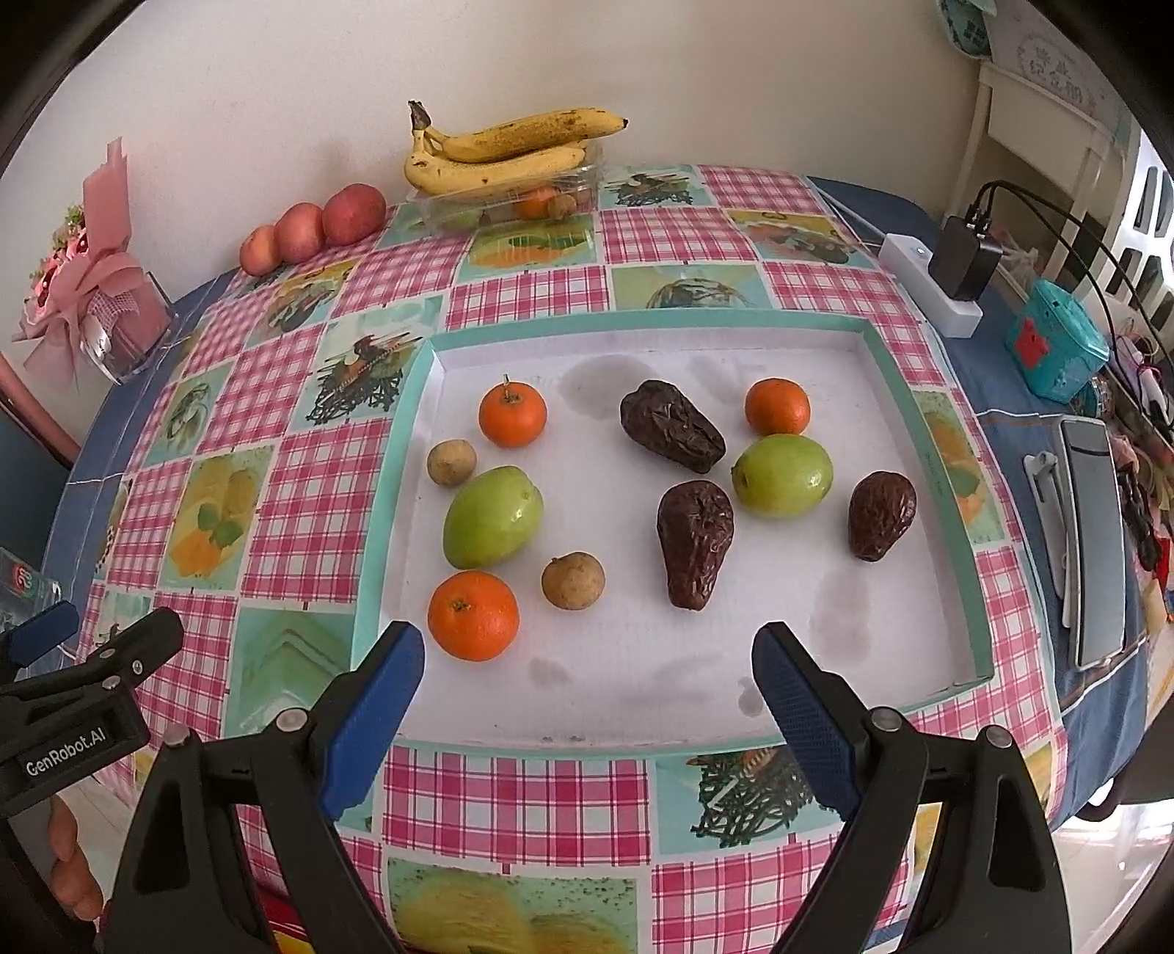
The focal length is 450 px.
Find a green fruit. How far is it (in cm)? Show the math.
Pixel: (495, 514)
Edge pixels: (443, 541), (539, 493)
Size in the image = √((539 - 443)² + (541 - 493)²) = 107 px
Physical size ≈ 4.9 cm
Distance from the camera = focal length · physical size / size in the image = 450 · 4.9 / 107 = 20.6 cm
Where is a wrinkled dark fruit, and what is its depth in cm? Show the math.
Pixel: (658, 415)
Edge pixels: (633, 392), (710, 469)
Size in the image = √((710 - 633)² + (469 - 392)²) = 109 px
Physical size ≈ 5.4 cm
Distance from the camera = focal length · physical size / size in the image = 450 · 5.4 / 109 = 22.3 cm
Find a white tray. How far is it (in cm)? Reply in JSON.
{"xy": [625, 674], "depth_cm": 18.6}
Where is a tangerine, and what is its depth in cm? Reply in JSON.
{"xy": [470, 607], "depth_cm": 17.4}
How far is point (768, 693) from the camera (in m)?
0.097
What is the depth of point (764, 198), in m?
0.371
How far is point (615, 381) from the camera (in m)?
0.261
